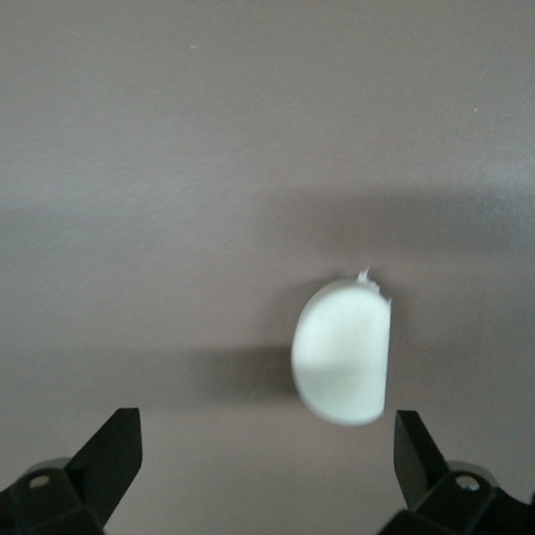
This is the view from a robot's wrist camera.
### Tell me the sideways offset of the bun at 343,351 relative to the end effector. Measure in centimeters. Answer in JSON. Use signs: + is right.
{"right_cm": 3.3}

